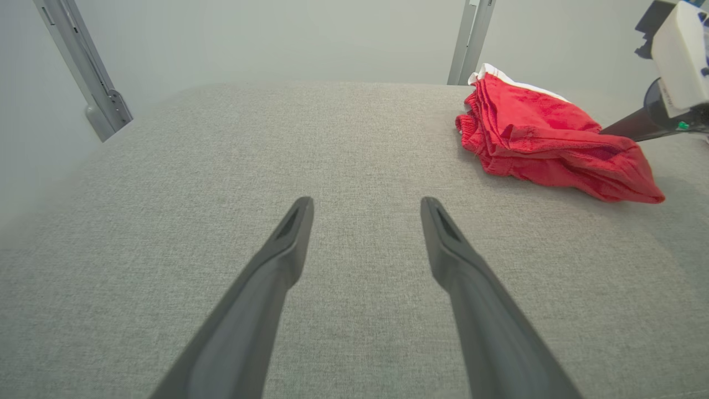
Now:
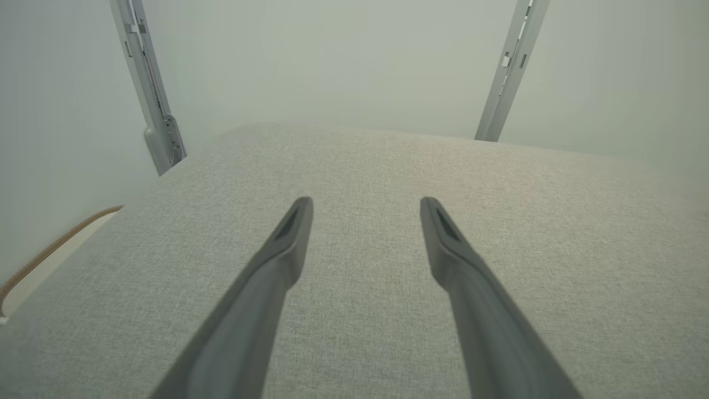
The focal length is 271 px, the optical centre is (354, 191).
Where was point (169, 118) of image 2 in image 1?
[114, 94]
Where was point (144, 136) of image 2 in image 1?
[85, 115]
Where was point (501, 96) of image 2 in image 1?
[470, 40]
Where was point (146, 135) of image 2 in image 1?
[88, 114]
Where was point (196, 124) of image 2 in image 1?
[145, 98]
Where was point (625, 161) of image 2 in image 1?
[597, 96]
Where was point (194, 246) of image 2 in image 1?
[118, 222]
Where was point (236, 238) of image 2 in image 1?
[167, 207]
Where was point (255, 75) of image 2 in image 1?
[201, 34]
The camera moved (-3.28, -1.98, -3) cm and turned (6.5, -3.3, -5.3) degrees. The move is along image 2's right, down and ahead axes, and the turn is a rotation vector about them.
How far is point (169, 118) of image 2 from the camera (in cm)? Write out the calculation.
In image 1: (114, 94)
Lens distortion: too large to triangulate
Depth ≈ 83.4 cm
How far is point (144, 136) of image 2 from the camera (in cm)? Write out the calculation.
In image 1: (85, 115)
Lens distortion: too large to triangulate
Depth ≈ 71.9 cm
